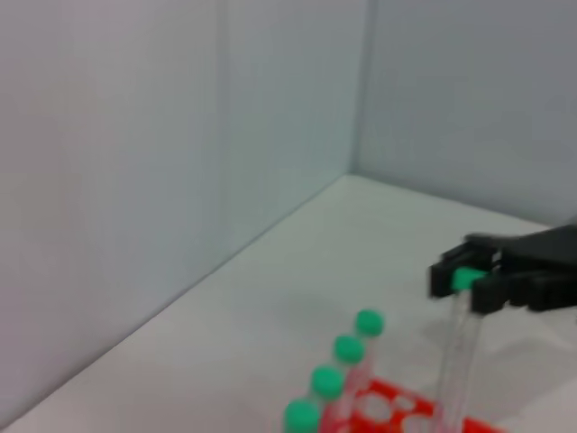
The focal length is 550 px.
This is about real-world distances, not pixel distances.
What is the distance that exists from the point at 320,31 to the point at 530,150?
1.163ft

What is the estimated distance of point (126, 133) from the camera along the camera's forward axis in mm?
439

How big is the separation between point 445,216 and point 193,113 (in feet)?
1.487

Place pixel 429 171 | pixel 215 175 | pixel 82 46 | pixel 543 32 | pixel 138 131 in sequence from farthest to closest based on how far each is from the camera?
pixel 429 171 > pixel 543 32 > pixel 215 175 > pixel 138 131 > pixel 82 46

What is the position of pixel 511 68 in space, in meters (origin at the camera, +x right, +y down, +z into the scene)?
(0.310, -0.205, 0.752)

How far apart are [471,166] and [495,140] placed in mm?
52

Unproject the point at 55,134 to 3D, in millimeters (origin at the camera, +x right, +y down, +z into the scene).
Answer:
(-156, -58, 382)

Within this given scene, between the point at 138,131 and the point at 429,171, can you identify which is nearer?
the point at 138,131

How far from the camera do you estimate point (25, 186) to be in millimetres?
376

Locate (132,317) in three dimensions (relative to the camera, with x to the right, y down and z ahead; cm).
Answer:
(-14.4, 9.4, 52.9)

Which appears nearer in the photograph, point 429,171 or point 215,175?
point 215,175

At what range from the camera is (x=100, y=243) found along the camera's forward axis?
0.456 metres

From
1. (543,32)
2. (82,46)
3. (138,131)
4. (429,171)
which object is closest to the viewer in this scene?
(82,46)

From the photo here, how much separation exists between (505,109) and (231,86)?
434 mm

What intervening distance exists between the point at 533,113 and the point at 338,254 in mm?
343

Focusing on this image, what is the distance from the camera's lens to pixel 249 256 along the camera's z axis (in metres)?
0.662

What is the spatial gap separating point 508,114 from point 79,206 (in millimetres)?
607

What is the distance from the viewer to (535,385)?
20.32 inches

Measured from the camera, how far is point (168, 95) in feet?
1.530

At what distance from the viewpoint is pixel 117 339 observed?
0.521 meters

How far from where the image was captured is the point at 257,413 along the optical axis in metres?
0.455

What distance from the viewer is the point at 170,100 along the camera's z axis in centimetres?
47.2
